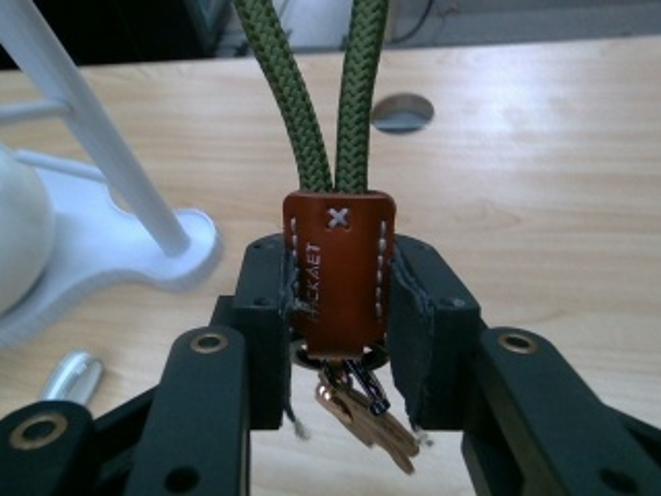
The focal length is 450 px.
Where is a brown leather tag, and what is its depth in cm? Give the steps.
Pixel: (335, 224)
Edge pixels: (339, 195), (339, 356)
Apparent span = 356 - 195 = 161 px
True span ≈ 3.2 cm
Distance from the camera = focal length × true span / apparent span = 450 × 3.2 / 161 = 8.9 cm
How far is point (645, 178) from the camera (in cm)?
27.6
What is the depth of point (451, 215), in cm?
29.0
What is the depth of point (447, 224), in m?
0.29
